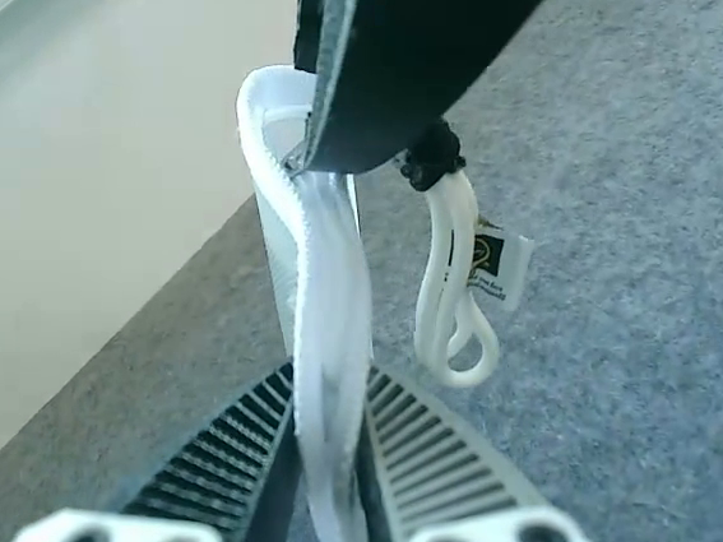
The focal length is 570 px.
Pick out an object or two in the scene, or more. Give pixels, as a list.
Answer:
- small label (500, 264)

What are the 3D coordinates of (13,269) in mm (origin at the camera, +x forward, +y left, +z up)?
(488, 301, 1)

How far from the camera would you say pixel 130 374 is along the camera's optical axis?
46.9 cm

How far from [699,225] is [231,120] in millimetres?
407

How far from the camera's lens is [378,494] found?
0.293 ft

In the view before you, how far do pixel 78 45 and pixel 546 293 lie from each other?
0.406 meters

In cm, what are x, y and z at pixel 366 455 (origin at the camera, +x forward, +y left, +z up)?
(10.1, -0.1, -3.2)

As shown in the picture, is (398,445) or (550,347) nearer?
(398,445)

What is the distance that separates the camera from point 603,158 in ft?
1.189

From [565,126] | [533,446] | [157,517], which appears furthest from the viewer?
[565,126]

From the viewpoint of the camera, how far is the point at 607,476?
9.83 inches

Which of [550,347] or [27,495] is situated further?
[27,495]

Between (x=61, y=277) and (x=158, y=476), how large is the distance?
0.489 m

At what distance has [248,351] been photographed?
1.354 ft

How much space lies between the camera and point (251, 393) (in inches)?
4.34

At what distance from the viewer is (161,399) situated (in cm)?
42.6

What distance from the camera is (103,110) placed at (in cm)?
48.5

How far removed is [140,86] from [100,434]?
0.958 feet
